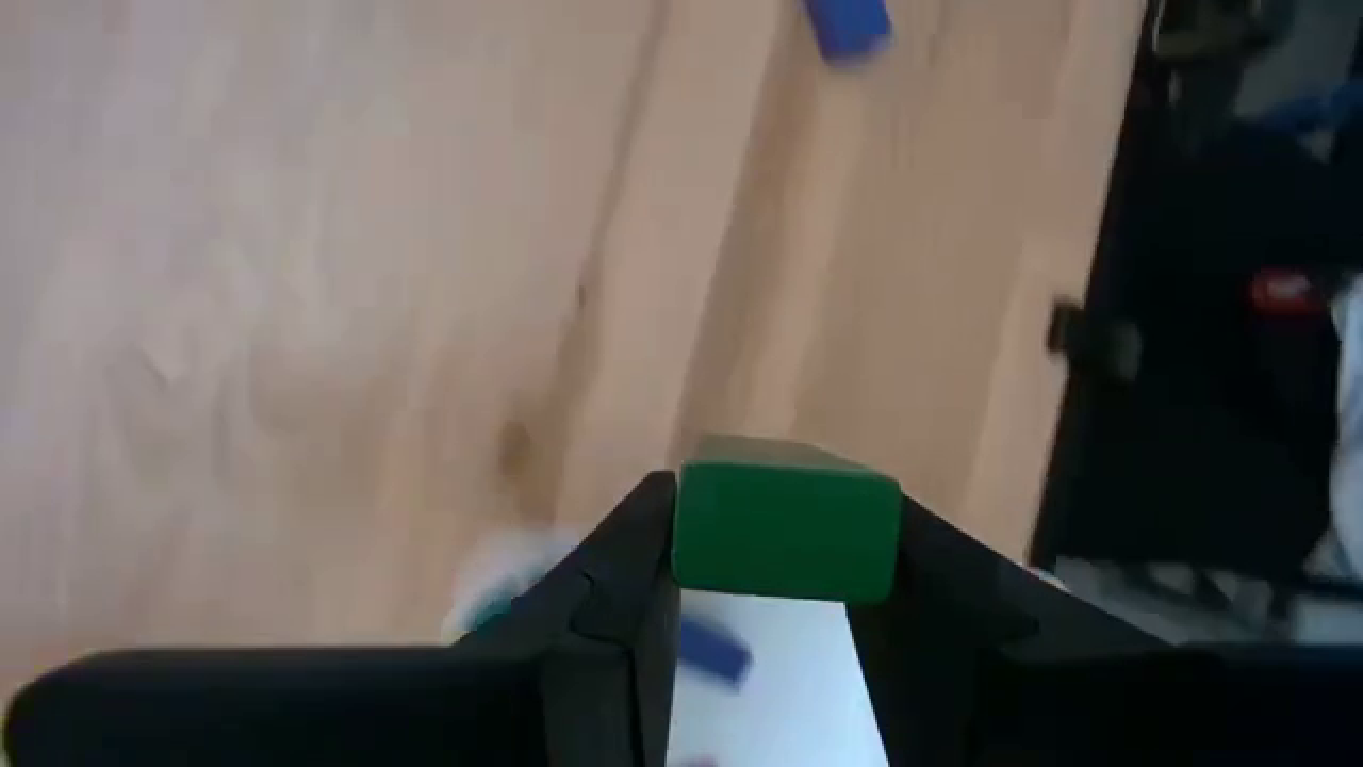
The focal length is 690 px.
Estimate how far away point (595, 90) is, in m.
0.236
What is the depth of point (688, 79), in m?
0.248
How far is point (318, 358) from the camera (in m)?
0.208
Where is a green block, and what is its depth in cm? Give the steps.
Position in the image: (789, 512)
Opposite edges: (675, 509), (900, 531)
Apparent span = √((900 − 675)² + (531 − 509)²) = 226 px
Actual span ≈ 2.3 cm
Depth = focal length × actual span ÷ apparent span = 690 × 2.3 ÷ 226 = 7.0 cm
